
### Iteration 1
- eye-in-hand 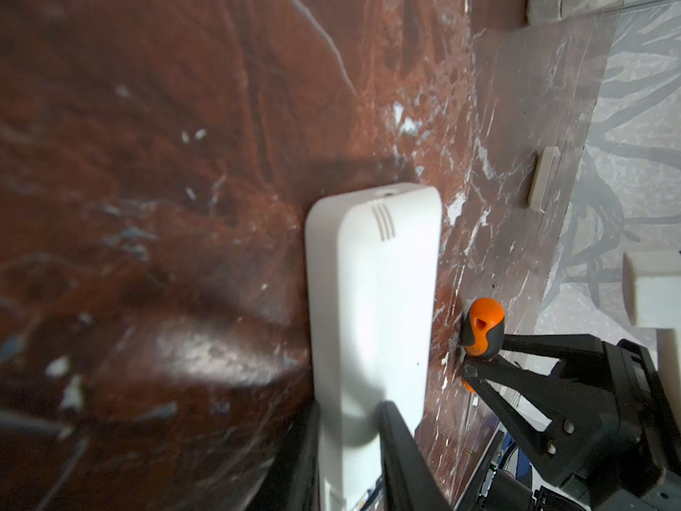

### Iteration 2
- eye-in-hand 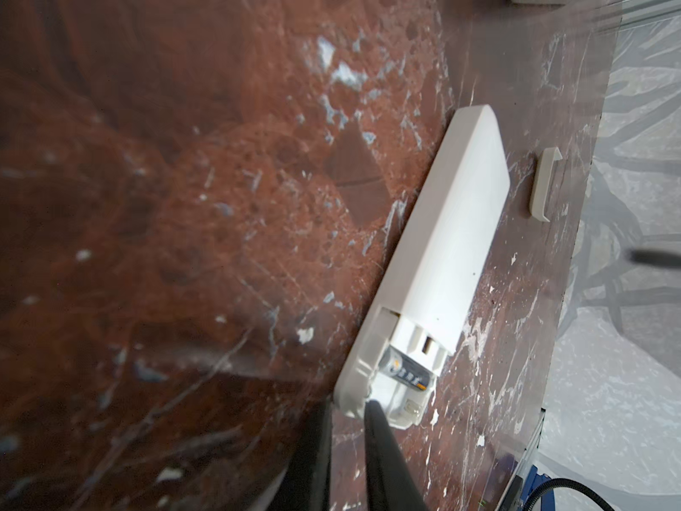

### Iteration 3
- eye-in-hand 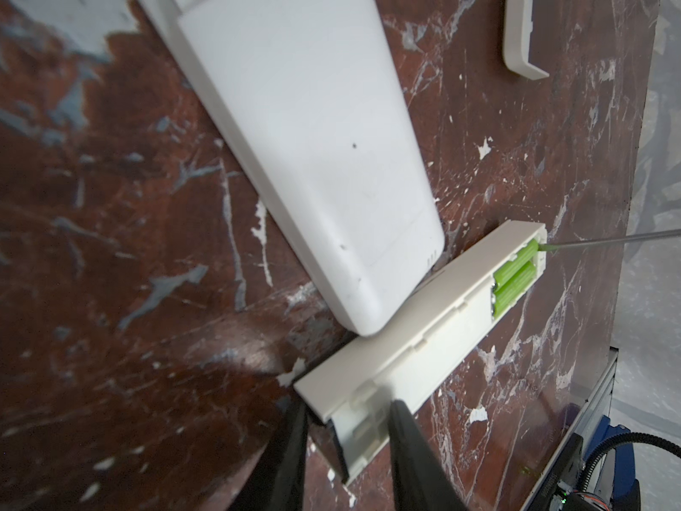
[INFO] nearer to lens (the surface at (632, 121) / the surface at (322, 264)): the surface at (322, 264)
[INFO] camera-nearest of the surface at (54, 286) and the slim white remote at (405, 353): the surface at (54, 286)
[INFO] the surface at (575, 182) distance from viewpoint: 0.244m
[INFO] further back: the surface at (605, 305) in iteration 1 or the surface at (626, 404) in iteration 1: the surface at (605, 305) in iteration 1
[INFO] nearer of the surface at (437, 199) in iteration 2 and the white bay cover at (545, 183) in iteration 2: the surface at (437, 199) in iteration 2
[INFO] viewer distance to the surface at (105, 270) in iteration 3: 0.065m
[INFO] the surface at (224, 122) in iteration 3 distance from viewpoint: 0.067m
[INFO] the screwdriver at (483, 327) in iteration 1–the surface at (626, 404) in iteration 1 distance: 0.077m
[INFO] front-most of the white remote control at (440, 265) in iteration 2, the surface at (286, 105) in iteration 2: the surface at (286, 105) in iteration 2
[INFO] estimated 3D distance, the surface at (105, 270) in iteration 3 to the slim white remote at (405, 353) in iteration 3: 0.086m
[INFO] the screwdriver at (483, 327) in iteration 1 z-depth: 0.187m
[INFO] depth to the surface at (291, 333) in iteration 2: 0.083m
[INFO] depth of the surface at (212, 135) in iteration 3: 0.074m
